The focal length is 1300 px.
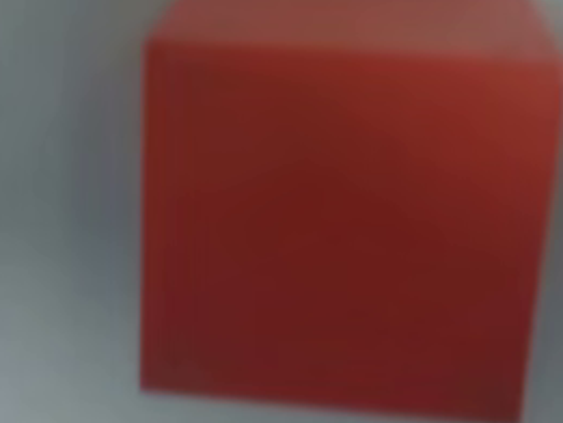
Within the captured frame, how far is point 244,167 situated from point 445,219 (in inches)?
0.79

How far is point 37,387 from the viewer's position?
18.6cm

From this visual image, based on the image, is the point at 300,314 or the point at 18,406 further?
the point at 18,406

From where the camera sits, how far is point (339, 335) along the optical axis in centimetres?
13.3

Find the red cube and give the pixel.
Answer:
(350, 195)

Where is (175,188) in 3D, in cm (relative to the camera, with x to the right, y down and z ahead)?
(-1.0, -0.2, 12.9)

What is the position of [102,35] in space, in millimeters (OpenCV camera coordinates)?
(-23, -22, 164)

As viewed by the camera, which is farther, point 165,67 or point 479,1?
point 479,1

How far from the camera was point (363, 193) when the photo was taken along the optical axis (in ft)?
0.417

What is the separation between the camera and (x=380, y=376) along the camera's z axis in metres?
0.134

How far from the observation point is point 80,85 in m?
0.167

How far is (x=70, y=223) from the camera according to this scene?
0.575 ft

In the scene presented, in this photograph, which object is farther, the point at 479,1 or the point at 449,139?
the point at 479,1

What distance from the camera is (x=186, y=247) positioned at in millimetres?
131

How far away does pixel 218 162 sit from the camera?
0.417 ft

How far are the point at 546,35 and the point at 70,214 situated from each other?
7.2cm

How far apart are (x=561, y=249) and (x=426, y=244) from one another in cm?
5.0

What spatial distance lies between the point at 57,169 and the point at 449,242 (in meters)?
0.064
